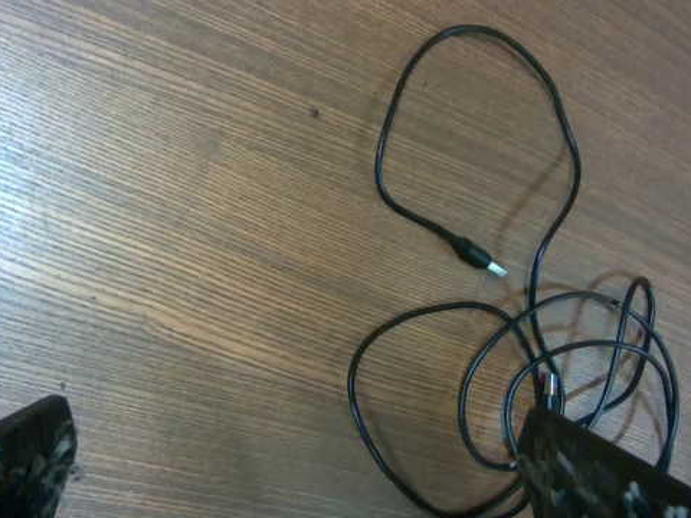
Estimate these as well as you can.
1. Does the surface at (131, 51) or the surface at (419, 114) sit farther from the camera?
the surface at (419, 114)
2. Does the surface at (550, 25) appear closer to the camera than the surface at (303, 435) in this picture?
no
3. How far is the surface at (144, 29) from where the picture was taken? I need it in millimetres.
Close to 208 millimetres.
